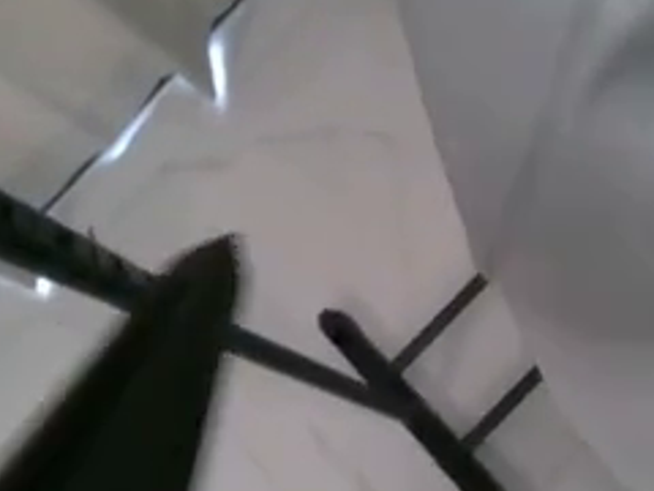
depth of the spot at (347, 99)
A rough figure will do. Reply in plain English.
Seen from the camera, the spot at (347, 99) lies at a depth of 1.4 m.
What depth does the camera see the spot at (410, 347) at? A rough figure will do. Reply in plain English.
Along the camera's viewing axis, the spot at (410, 347) is 1.2 m out.
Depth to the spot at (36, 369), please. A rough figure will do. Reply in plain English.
From where the picture was taken, the spot at (36, 369) is about 1.5 m away.
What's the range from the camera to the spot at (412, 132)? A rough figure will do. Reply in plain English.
Looking through the camera, the spot at (412, 132) is about 1.3 m away.
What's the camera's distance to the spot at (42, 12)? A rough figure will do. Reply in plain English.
The spot at (42, 12) has a depth from the camera of 1.3 m.
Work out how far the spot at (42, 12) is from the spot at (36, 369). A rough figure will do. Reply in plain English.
The straight-line distance between the spot at (42, 12) and the spot at (36, 369) is 0.5 m.
